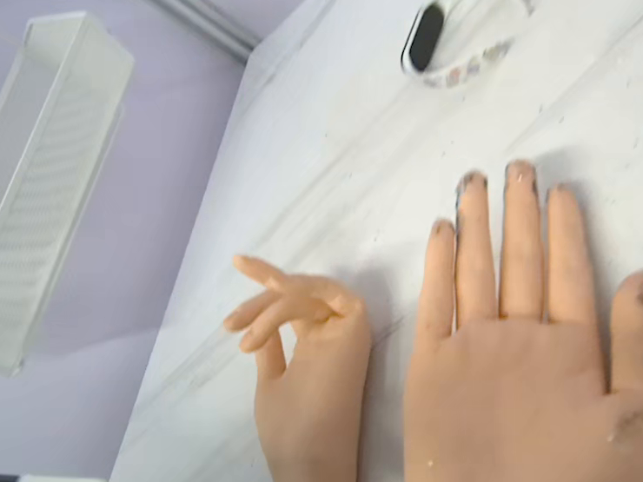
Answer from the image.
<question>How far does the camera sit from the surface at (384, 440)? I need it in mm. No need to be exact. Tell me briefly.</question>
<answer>About 290 mm.</answer>
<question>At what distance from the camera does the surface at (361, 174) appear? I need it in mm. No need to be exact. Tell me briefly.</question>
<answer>The depth is 425 mm.</answer>
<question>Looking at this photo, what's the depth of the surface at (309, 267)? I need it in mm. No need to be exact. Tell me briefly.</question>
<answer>It's roughly 438 mm from the lens.</answer>
